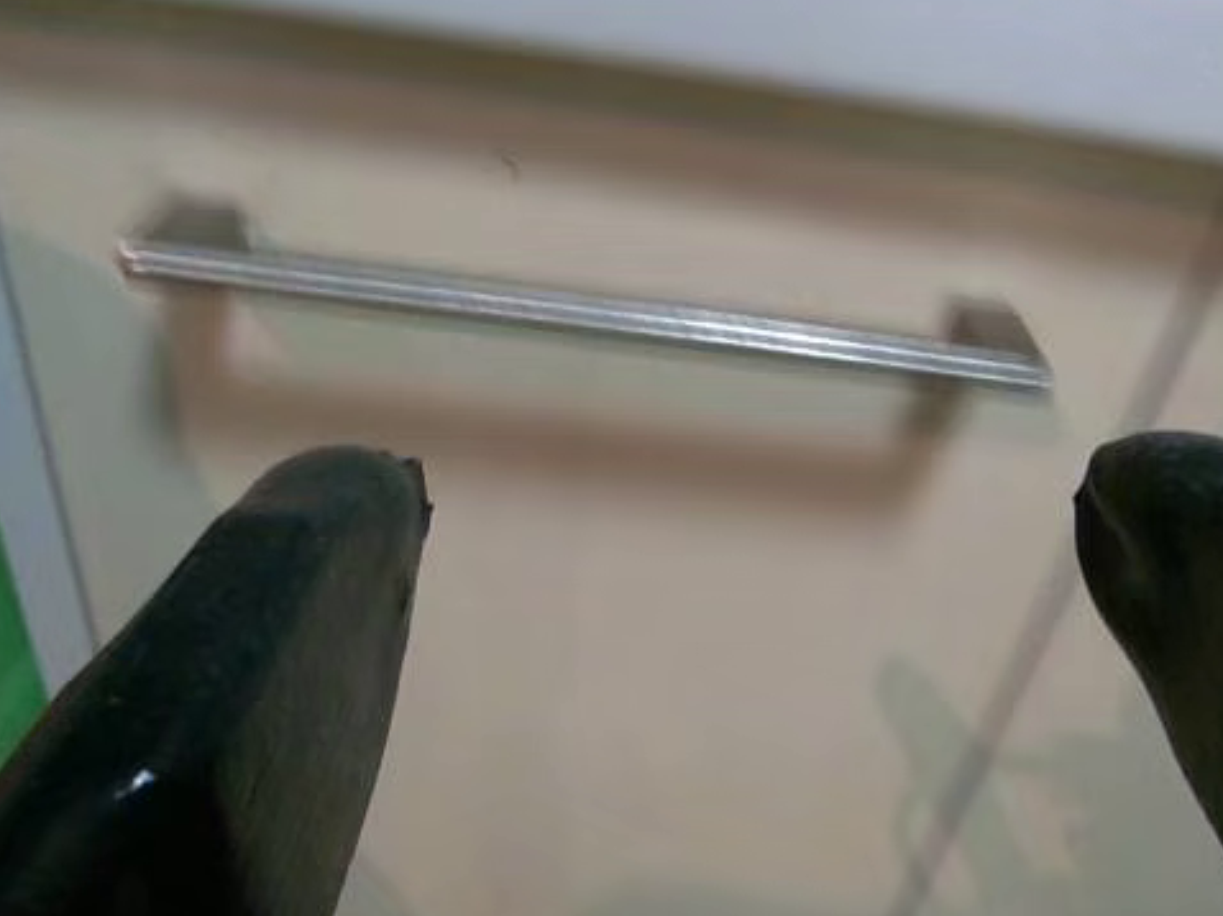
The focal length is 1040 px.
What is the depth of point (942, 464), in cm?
28.3
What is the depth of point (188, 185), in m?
0.24
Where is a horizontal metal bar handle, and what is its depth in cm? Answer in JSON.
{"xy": [193, 246], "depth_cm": 23.2}
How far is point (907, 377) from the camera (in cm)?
26.7
